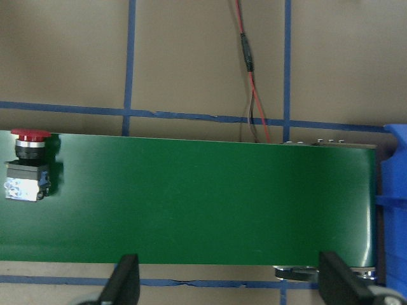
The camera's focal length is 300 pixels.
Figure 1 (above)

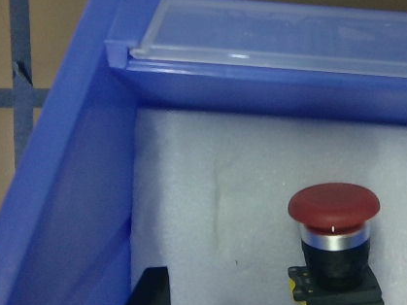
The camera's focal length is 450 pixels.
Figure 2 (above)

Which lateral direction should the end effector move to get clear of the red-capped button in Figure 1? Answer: Right
